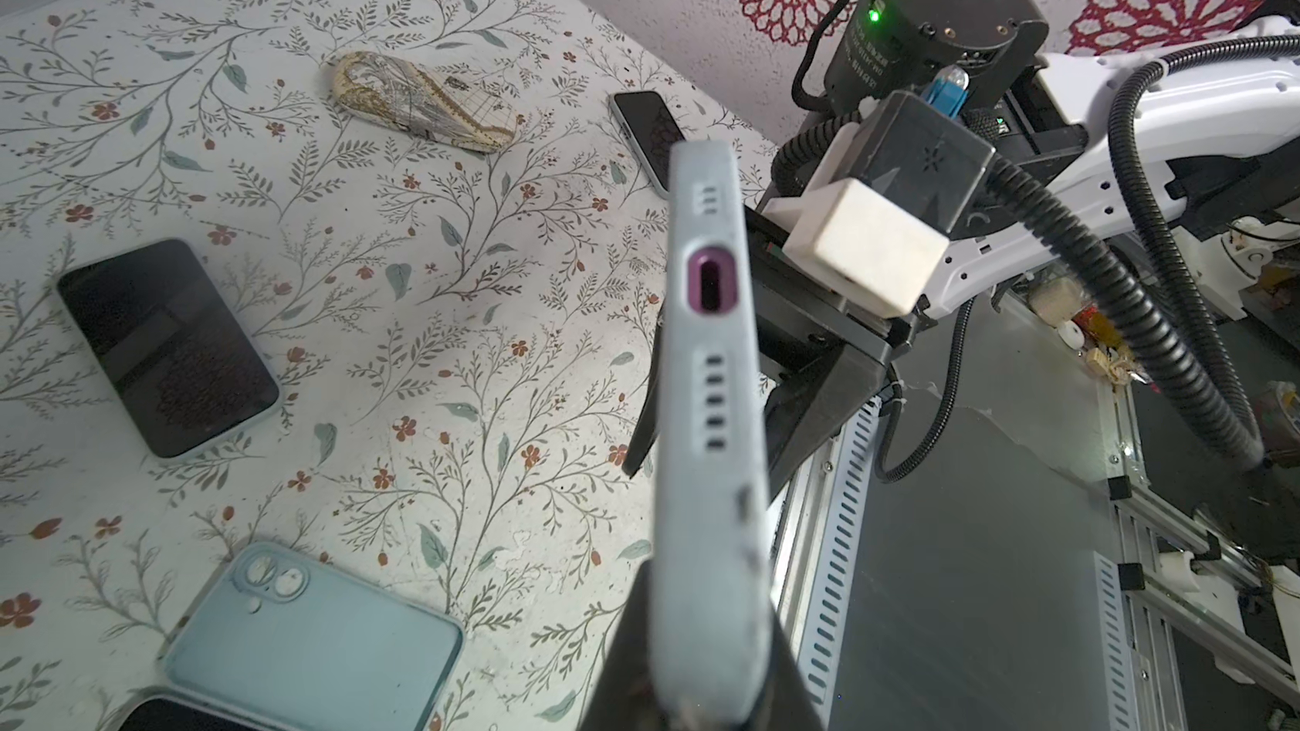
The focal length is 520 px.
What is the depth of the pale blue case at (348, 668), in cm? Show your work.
True size ≈ 14.8 cm
Endpoints: (199, 605), (433, 705)
Size in the image = √((433 - 199)² + (705 - 605)²) = 254 px
Distance = focal length × true size / size in the image = 520 × 14.8 / 254 = 30.3 cm
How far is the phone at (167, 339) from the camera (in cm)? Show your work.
True size ≈ 14.5 cm
Endpoints: (117, 255), (224, 434)
Size in the image = √((224 - 117)² + (434 - 255)²) = 209 px
Distance = focal length × true size / size in the image = 520 × 14.5 / 209 = 36.1 cm
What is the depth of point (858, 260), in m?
0.130
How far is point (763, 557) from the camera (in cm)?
6.1
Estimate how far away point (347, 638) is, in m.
0.326
